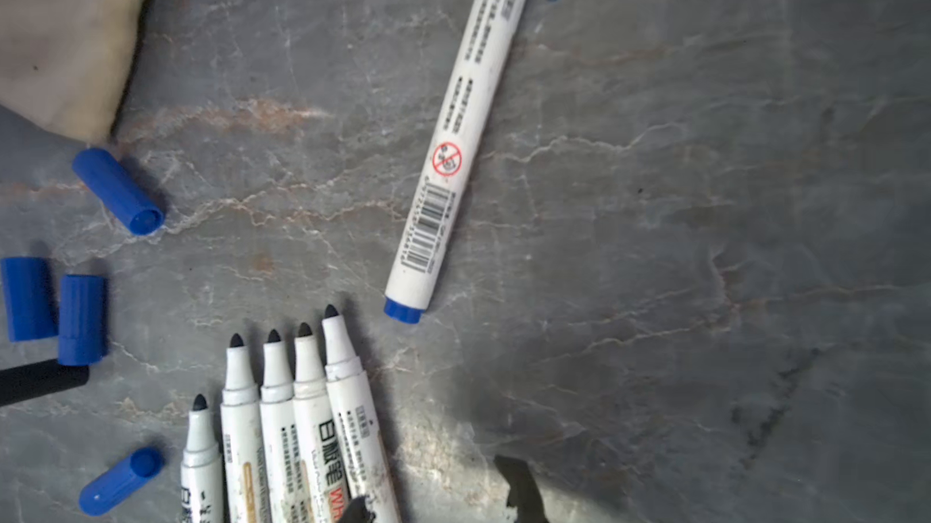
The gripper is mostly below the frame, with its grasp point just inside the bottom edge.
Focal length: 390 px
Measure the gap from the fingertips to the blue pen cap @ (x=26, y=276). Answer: roughly 199 mm
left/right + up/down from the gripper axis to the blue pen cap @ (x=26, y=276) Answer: left: 175 mm and up: 21 mm
